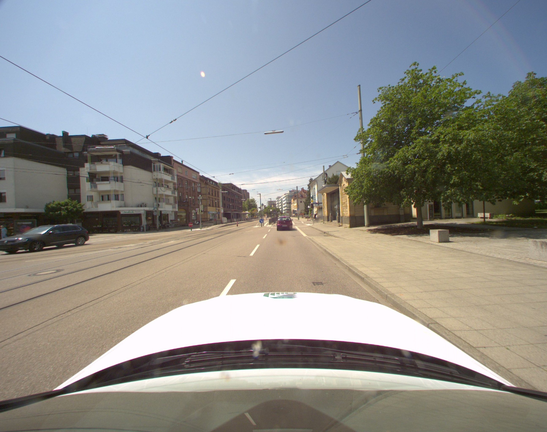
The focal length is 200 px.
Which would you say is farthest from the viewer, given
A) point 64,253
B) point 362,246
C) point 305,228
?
point 305,228

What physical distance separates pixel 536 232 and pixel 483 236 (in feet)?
8.68

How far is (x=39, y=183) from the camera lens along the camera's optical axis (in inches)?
1097

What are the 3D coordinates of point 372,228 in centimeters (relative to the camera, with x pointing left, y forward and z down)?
(-731, 1569, 105)

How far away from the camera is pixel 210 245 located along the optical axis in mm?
11221

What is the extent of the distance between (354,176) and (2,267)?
16.9 m

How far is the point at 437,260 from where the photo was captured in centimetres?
557

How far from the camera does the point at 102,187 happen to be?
2937 centimetres

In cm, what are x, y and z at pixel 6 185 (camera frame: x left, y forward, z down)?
(3357, 2538, -355)

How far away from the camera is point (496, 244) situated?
721cm

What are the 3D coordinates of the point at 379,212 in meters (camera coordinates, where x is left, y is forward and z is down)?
(-9.35, 18.66, -0.18)

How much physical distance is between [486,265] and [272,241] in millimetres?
8466

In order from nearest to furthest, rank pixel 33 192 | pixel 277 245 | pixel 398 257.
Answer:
pixel 398 257
pixel 277 245
pixel 33 192

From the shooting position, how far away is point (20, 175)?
85.0 feet

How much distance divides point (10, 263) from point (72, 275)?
547 centimetres

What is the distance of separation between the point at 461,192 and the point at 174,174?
43373 mm

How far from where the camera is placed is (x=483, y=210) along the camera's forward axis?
1937 centimetres

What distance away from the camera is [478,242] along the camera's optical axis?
771 centimetres

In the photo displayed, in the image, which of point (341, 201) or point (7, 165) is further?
point (7, 165)

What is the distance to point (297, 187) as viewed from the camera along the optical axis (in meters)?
56.3

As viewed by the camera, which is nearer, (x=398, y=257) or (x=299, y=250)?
(x=398, y=257)

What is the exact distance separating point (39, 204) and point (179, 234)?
23.3 meters

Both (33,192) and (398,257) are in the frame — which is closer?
(398,257)
